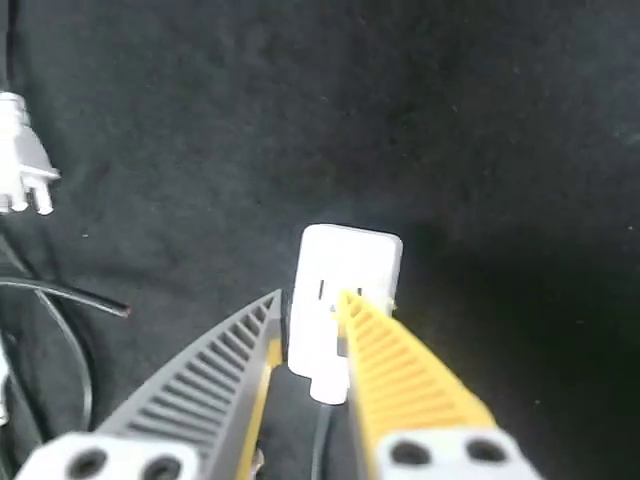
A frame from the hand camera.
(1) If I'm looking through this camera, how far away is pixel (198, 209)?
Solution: 18.1 centimetres
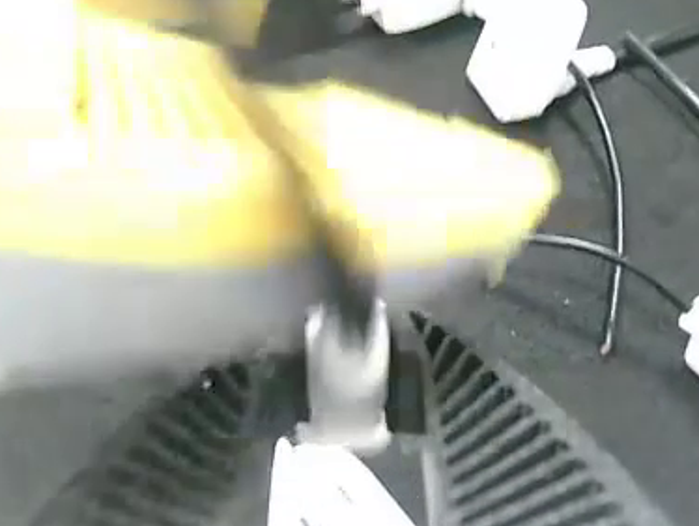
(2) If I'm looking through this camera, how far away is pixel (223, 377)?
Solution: 11.0 centimetres
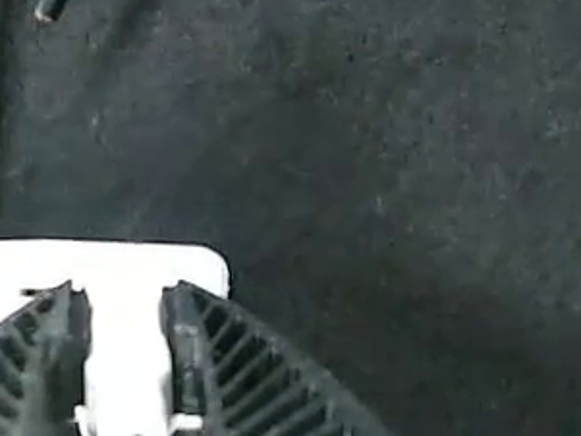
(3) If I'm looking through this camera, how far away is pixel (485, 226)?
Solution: 15.6 centimetres
